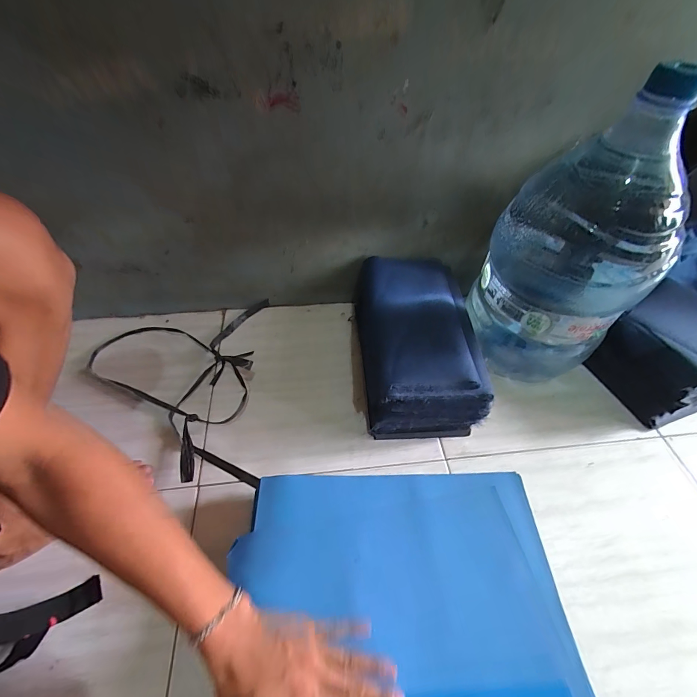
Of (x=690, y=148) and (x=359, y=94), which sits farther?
(x=690, y=148)

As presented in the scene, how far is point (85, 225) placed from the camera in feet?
1.979

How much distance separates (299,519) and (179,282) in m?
0.519

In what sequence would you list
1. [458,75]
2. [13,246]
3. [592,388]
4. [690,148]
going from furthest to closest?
[592,388] → [690,148] → [458,75] → [13,246]

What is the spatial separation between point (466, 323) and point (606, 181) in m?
0.251

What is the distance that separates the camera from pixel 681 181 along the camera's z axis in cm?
41.7

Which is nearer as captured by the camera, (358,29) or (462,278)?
(358,29)

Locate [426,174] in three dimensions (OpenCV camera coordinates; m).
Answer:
(0.134, -0.301, 0.591)

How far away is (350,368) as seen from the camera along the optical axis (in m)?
0.689

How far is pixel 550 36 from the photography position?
0.449 metres

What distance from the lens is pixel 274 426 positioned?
0.602 meters

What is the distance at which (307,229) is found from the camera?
25.46 inches

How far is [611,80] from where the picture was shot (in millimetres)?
521

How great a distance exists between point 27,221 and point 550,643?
64.6 cm

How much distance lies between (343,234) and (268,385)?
0.325 meters

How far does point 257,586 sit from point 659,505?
0.613m

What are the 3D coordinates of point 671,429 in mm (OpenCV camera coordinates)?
(582, 146, 616)

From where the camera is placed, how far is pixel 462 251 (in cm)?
70.5

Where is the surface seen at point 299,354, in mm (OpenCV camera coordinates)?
(-100, 12, 704)

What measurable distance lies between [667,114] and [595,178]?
0.082m

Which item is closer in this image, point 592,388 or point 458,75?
point 458,75

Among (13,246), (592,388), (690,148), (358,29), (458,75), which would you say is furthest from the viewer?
(592,388)

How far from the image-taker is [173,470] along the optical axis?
0.546 m
